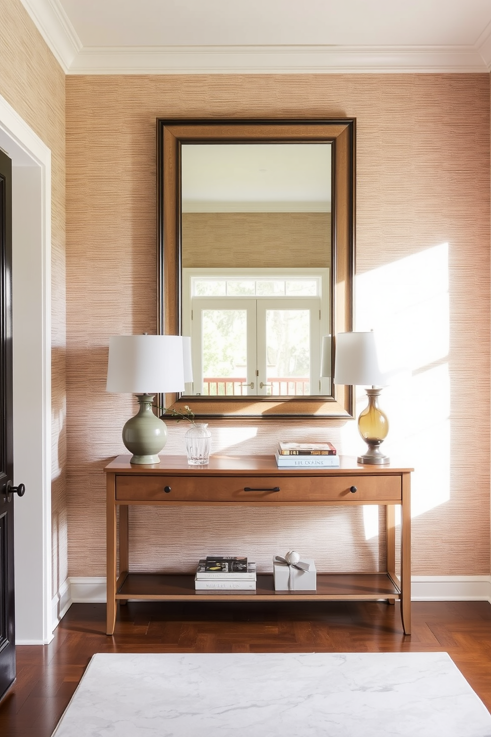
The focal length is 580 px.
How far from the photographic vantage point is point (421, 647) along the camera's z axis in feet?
8.57

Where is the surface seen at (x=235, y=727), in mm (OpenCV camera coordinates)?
(-36, 1268, 2033)

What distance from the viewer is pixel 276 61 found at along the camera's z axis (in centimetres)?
307

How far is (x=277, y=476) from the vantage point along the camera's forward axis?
8.92ft

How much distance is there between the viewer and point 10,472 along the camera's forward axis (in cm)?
234

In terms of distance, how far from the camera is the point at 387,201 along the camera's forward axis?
3133 mm

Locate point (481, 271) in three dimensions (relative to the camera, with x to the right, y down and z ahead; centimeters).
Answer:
(129, -53, 315)

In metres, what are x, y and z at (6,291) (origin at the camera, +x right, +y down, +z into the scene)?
(-0.96, -0.31, 2.30)

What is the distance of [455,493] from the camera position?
3158 millimetres

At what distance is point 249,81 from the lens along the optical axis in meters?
3.11

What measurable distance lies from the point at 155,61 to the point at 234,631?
2.95 metres

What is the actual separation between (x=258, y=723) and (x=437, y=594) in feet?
4.87

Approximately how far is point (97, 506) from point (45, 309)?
1128mm

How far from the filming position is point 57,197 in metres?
2.96

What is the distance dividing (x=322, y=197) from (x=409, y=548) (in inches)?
72.7

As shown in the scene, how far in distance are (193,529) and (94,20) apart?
263cm

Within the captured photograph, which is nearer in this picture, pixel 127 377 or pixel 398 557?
pixel 127 377

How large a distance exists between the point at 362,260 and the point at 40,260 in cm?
166

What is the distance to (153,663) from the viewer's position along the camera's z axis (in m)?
2.46
